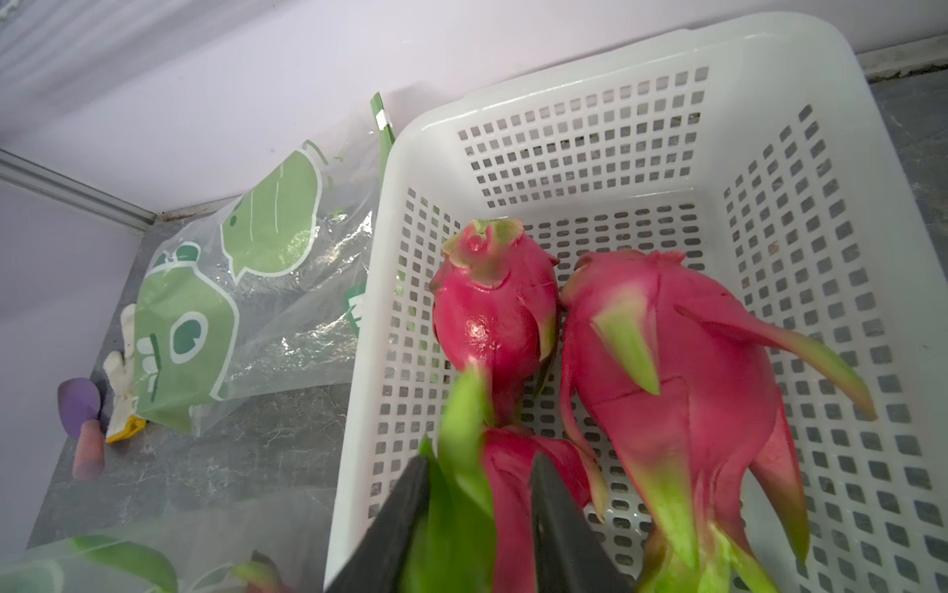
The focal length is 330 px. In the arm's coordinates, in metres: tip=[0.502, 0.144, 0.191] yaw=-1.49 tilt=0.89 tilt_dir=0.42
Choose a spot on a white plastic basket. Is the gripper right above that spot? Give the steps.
White plastic basket: at (615, 56)
Going straight down, the gripper lands at: (478, 477)
Offset right in the image ≈ 0.062 m
Offset up in the image ≈ 0.208 m
Image right, in the arm's axes = (cos(yaw), sin(yaw)) = (cos(-1.49), sin(-1.49)) = (0.081, -0.997)
Image up, in the arm's axes = (-sin(yaw), cos(yaw)) = (0.997, 0.081)
Move = offset right × image right + offset up × image up = 0.062 × (0.081, -0.997) + 0.208 × (0.997, 0.081) = (0.212, -0.045) m
New position = tip + move = (0.502, 0.144) + (0.212, -0.045) = (0.714, 0.099) m
Length of the move = √(0.212² + (-0.045)²) = 0.217 m
Lined up (within 0.02 m)? 0.217 ≥ 0.02, so no
